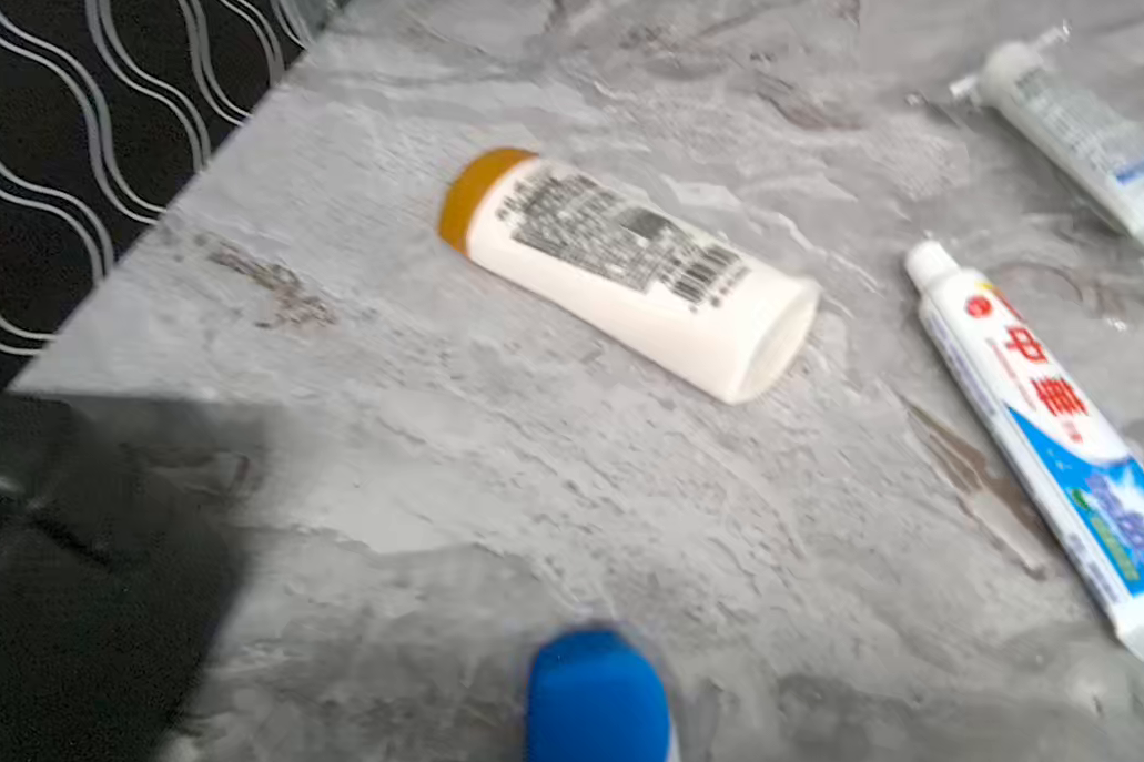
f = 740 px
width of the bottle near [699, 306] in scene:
4cm
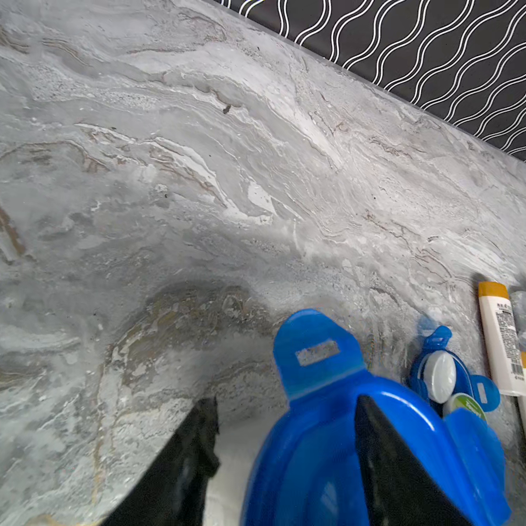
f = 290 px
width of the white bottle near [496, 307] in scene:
4cm
